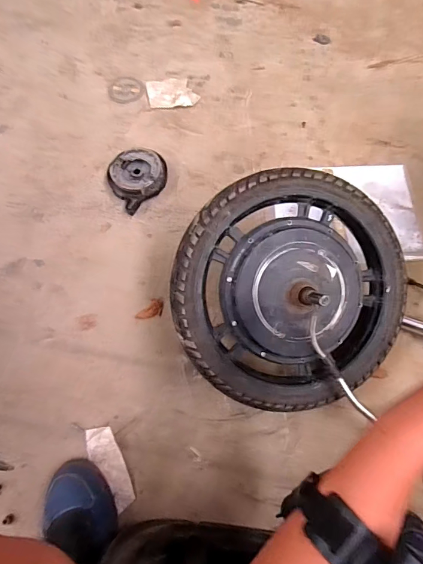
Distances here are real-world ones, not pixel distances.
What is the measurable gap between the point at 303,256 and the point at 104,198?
1.544ft

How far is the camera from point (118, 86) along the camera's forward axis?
92.8 cm

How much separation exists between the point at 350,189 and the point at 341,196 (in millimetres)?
22

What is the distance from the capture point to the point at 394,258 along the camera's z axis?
1.952ft

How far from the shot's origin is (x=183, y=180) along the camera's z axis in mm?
817

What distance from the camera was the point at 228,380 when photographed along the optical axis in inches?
22.56

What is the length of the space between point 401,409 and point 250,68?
92.8 centimetres

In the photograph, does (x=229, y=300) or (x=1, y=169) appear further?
(x=1, y=169)

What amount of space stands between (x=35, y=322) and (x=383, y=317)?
629mm

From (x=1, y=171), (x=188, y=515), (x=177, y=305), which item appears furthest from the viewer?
(x=1, y=171)

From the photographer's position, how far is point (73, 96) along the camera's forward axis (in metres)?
0.929

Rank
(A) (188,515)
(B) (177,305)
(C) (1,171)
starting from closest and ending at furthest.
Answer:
(B) (177,305) → (A) (188,515) → (C) (1,171)

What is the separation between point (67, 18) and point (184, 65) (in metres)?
0.406

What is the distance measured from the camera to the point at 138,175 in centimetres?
79.8

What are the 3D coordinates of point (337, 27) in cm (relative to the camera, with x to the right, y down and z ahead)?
(34.9, -70.7, 100.6)

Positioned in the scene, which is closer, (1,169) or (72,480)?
(72,480)

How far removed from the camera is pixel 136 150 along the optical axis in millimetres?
810

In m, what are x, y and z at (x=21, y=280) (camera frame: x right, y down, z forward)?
(-0.379, -0.004, 0.739)

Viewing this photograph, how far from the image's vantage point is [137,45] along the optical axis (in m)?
0.992

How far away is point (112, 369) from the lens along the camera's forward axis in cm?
67.4

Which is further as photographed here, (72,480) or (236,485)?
(236,485)

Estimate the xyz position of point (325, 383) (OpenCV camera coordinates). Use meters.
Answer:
(0.184, 0.164, 0.597)

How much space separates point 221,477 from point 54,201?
64.6 cm
